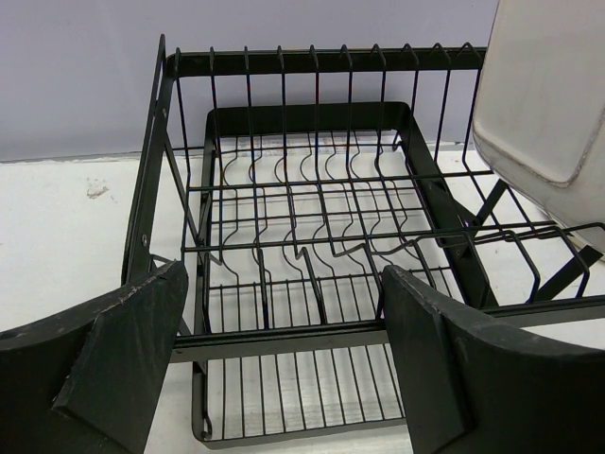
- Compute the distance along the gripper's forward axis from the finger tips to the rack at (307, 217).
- 22.6 centimeters
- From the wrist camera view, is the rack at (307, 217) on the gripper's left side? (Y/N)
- N
